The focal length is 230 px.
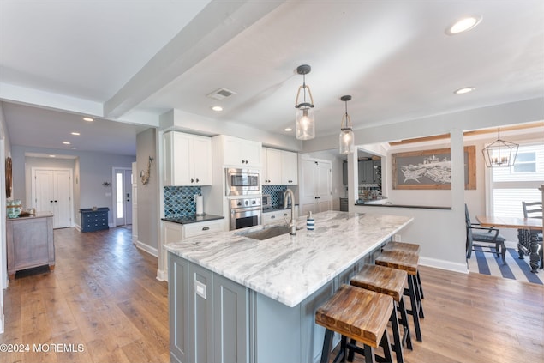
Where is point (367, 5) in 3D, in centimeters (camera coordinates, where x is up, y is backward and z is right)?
(104, -136, 57)

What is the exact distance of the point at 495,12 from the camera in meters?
1.44

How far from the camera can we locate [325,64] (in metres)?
2.01

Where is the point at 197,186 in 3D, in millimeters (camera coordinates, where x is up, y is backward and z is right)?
(-89, -4002, -1297)

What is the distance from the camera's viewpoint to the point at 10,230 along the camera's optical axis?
343cm

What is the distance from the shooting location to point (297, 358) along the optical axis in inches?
57.6

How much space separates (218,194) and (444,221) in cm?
355

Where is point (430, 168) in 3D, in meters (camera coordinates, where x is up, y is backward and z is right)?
(0.30, -5.44, 3.75)

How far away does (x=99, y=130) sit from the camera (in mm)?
4580

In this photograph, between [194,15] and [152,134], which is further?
[152,134]

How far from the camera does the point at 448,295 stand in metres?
2.73

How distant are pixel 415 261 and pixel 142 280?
347 cm

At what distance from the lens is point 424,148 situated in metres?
5.52

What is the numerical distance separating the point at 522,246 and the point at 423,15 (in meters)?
4.66

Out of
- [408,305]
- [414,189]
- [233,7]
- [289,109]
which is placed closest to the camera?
[233,7]

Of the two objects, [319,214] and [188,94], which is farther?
[319,214]

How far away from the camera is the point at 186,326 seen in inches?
63.0

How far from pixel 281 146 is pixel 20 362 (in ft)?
14.0

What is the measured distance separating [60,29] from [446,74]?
3.25 meters

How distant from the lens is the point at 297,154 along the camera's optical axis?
5.42 m

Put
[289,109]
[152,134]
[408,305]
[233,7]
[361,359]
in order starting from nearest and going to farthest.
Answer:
[233,7] < [361,359] < [408,305] < [289,109] < [152,134]

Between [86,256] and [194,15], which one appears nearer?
[194,15]

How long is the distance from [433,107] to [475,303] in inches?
98.5
